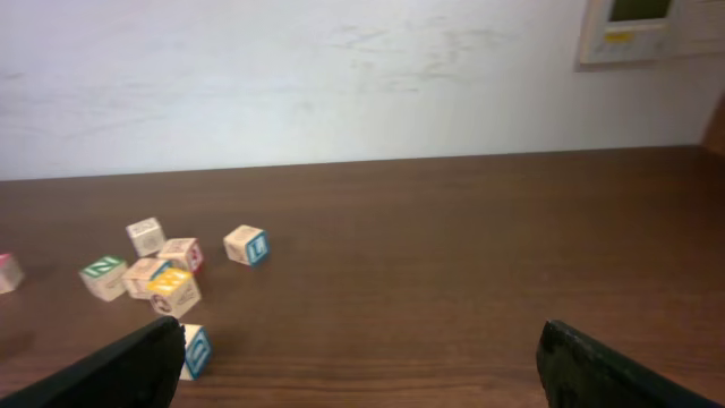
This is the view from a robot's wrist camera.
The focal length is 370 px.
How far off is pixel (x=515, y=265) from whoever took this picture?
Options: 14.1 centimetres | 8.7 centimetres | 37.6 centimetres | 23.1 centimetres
37.6 centimetres
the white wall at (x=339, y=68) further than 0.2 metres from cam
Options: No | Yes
Yes
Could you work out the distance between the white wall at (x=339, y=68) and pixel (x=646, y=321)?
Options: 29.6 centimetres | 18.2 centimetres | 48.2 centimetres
48.2 centimetres
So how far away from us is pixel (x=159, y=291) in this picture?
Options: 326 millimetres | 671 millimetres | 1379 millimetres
326 millimetres
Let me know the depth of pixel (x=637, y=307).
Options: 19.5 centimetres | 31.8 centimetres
31.8 centimetres
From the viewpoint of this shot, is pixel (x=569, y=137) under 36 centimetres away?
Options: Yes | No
No
